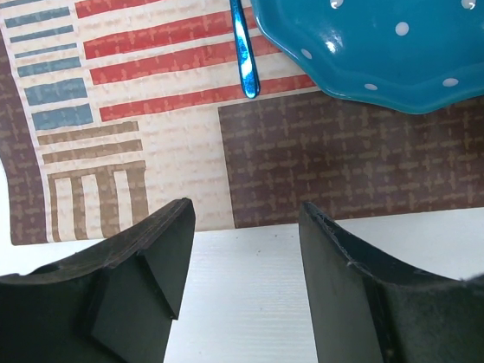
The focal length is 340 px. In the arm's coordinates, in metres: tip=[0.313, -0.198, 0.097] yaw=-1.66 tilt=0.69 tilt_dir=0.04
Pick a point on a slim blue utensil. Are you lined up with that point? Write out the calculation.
Slim blue utensil: pixel (242, 43)
Spot straight below the gripper: (259, 167)
Offset right in the image ~ -0.011 m
Offset up in the image ~ 0.079 m
Image right, in the arm's axes = (cos(yaw), sin(yaw)) = (cos(-1.66), sin(-1.66)) = (-0.089, -0.996)
Image up, in the arm's axes = (-sin(yaw), cos(yaw)) = (0.996, -0.089)
Move = offset right * image right + offset up * image up = -0.011 * (-0.089, -0.996) + 0.079 * (0.996, -0.089) = (0.080, 0.004) m
New position = tip + move = (0.313, -0.198) + (0.080, 0.004) = (0.393, -0.194) m
Distance to move = sqrt(0.080**2 + 0.004**2) = 0.080 m
Lined up (within 0.02 m)? 0.080 >= 0.02, so no
